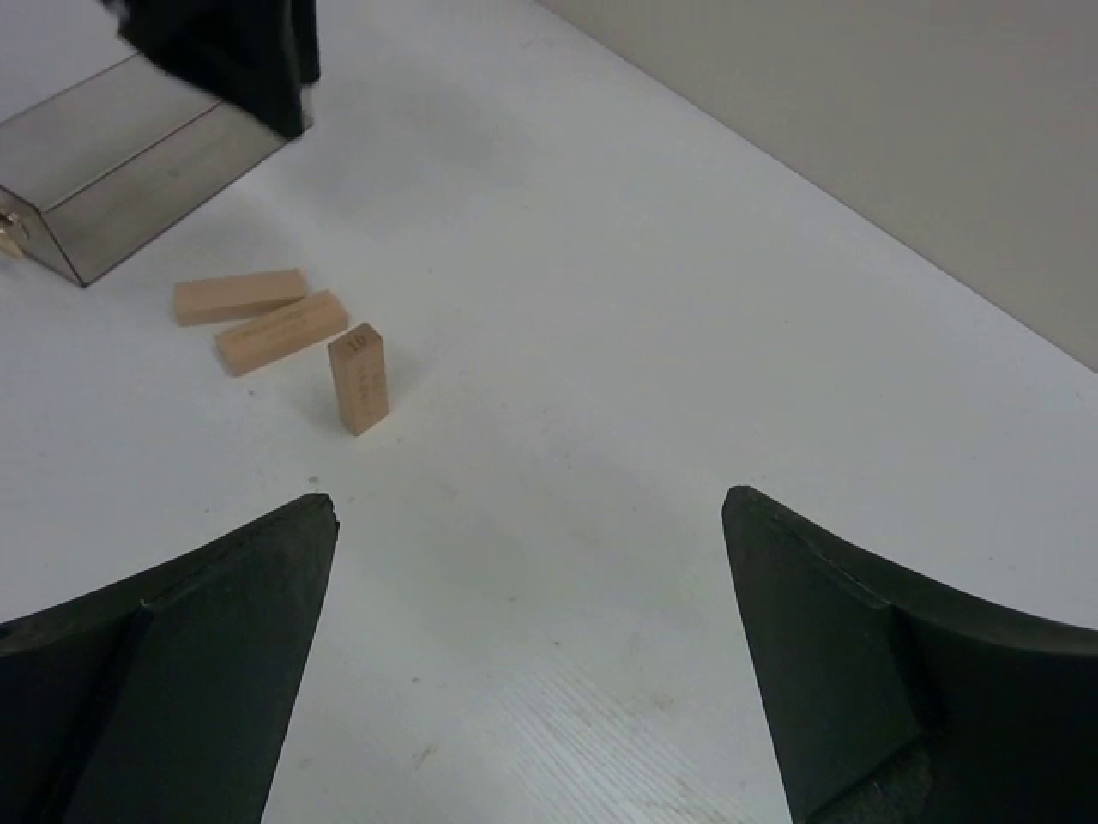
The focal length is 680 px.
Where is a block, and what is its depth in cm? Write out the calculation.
Position in the image: (253, 344)
Edge pixels: (223, 357), (342, 306)
Span in pixels = √((342 − 223)² + (357 − 306)²) = 129 px
Physical span ≈ 7.7 cm
Distance = focal length × physical span / span in pixels = 680 × 7.7 / 129 = 40.6 cm
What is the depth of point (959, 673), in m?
0.063
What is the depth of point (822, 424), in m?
0.451
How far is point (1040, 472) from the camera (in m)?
0.457
